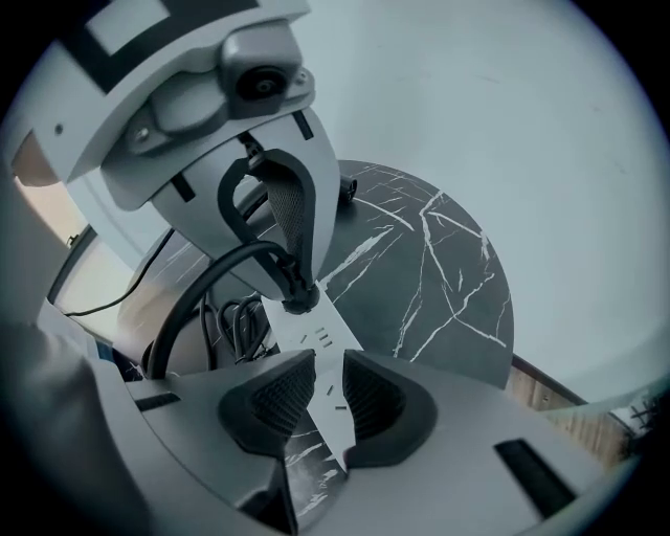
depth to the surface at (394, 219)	242 mm
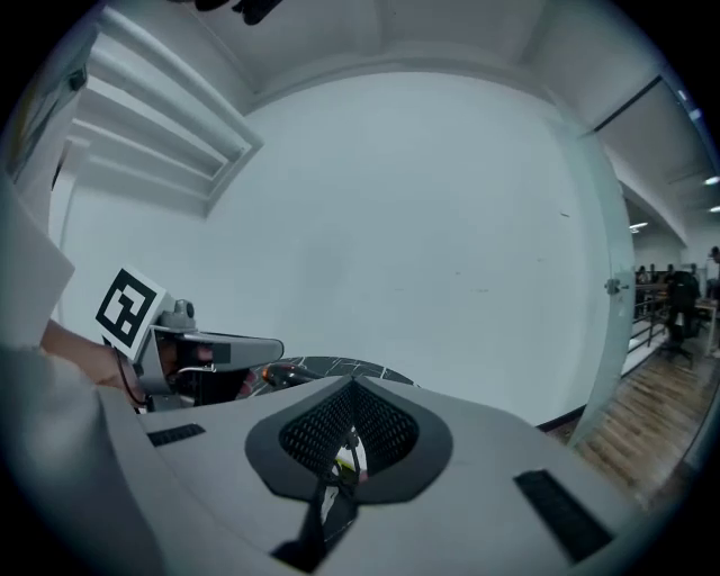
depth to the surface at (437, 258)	672 mm
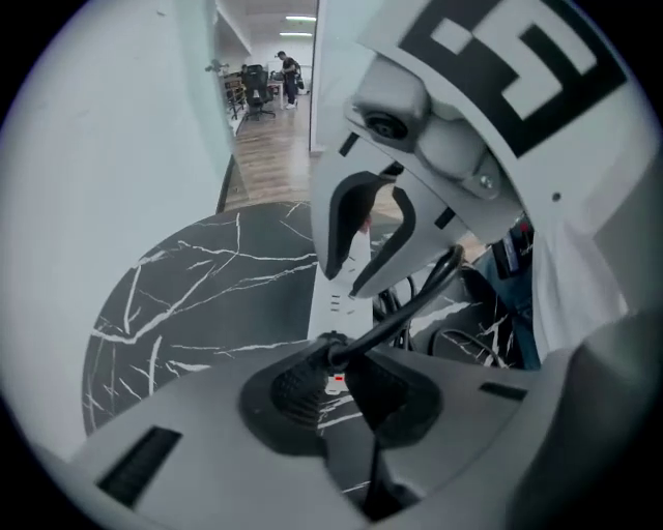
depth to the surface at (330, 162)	104 mm
